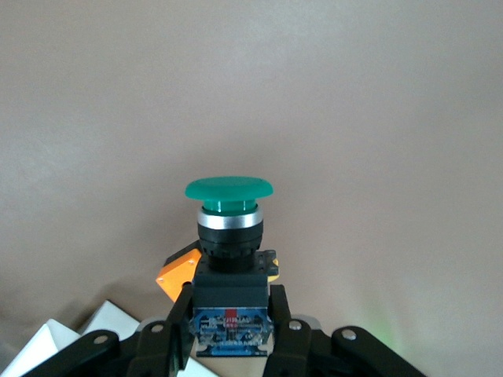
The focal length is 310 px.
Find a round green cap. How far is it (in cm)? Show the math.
Location: (225, 195)
Endpoints: (190, 197), (272, 193)
Span in the image = sqrt((272 - 190)**2 + (197 - 193)**2) = 82 px
Actual span ~ 3.8 cm
Depth = focal length * actual span / span in the image = 310 * 3.8 / 82 = 14.4 cm
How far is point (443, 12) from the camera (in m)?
0.414
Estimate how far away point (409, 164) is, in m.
0.481
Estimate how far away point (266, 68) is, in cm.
43.4
